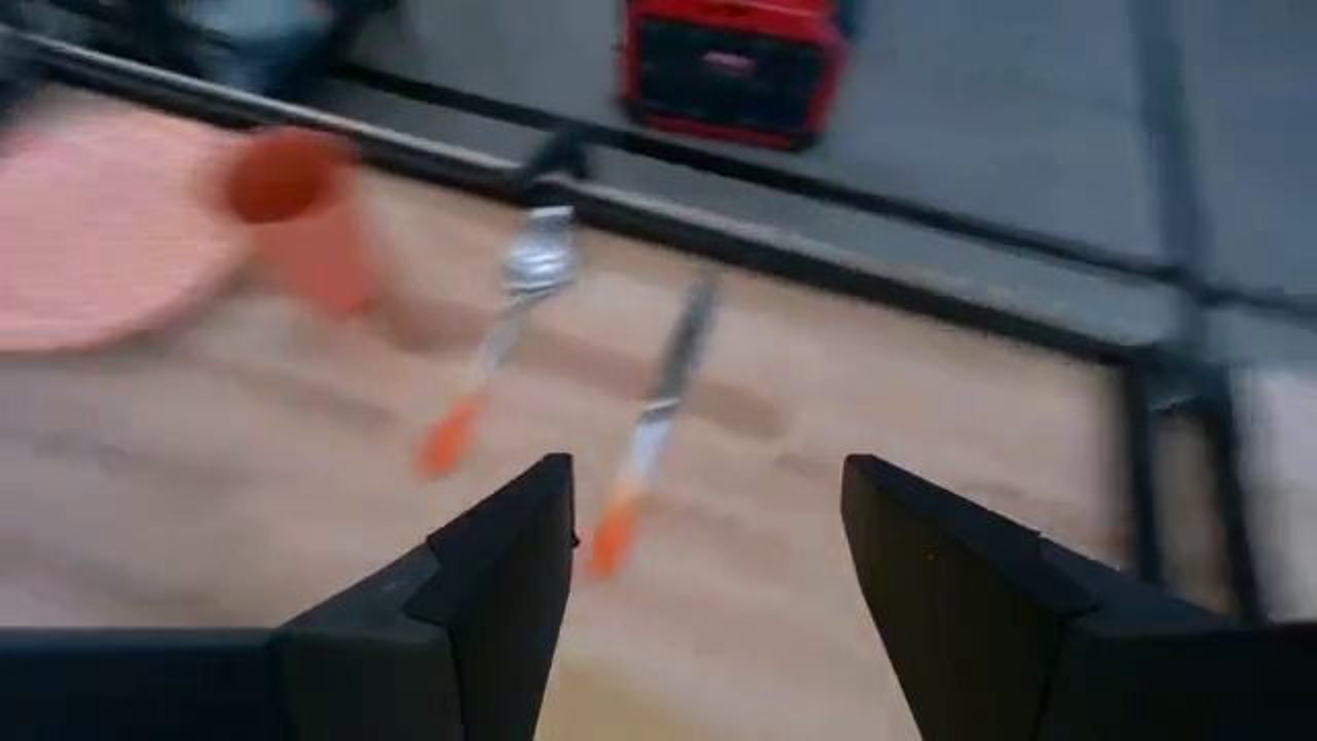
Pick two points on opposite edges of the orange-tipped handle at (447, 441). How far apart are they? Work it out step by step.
Actual size ≈ 5.8 cm
Endpoints: (431, 476), (472, 393)
Apparent size = sqrt((472 - 431)^2 + (476 - 393)^2) = 93 px
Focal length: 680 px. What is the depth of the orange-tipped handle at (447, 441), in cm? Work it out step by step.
Distance = focal length * actual size / apparent size = 680 * 5.8 / 93 = 42.4 cm
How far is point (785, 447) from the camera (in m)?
0.424
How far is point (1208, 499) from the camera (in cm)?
40.8
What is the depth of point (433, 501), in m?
0.392
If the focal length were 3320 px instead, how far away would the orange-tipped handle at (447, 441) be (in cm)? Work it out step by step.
Distance = focal length * actual size / apparent size = 3320 * 5.8 / 93 = 207.1 cm
